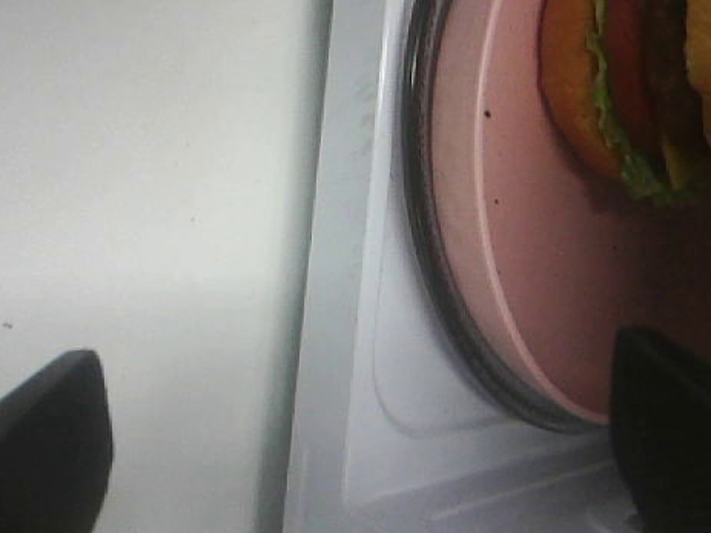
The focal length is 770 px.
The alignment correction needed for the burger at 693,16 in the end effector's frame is 4.3 inches to the right and 1.5 inches up.
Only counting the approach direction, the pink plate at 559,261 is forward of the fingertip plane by 6.7 inches.
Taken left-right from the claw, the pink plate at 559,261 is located 3.4 inches to the right.
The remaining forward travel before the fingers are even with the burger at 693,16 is 5.5 inches.
